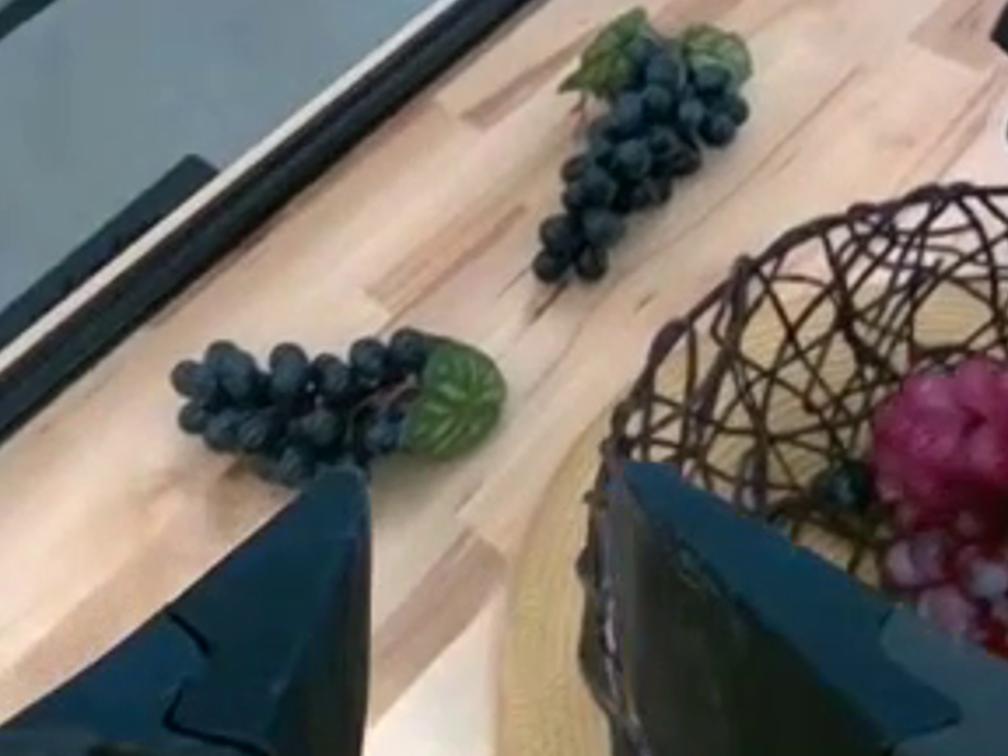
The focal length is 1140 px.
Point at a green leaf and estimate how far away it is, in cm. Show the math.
Pixel: (453, 414)
Edges: (438, 455), (476, 350)
Size in the image = √((476 - 438)² + (455 - 350)²) = 112 px
True size ≈ 4.8 cm
Depth = focal length × true size / size in the image = 1140 × 4.8 / 112 = 48.9 cm
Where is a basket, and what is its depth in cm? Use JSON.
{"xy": [918, 278], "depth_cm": 44.2}
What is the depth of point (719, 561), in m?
0.082
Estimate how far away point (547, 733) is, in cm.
43.8
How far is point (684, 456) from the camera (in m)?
0.430
